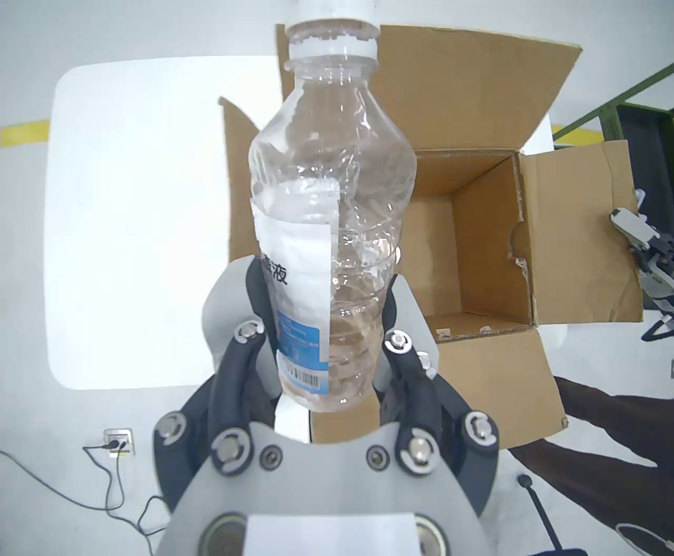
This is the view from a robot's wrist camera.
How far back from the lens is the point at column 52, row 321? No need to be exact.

Estimated at 16 inches.

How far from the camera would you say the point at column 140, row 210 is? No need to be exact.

I'd estimate 17 inches.

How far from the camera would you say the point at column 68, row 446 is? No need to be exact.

Somewhere near 36 inches.

